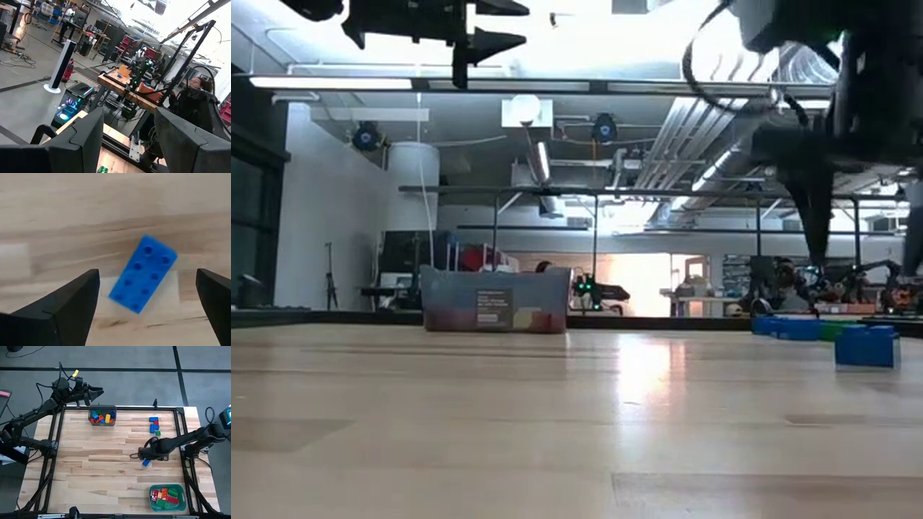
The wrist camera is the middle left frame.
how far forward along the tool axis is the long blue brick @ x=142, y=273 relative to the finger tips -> 4.7 centimeters
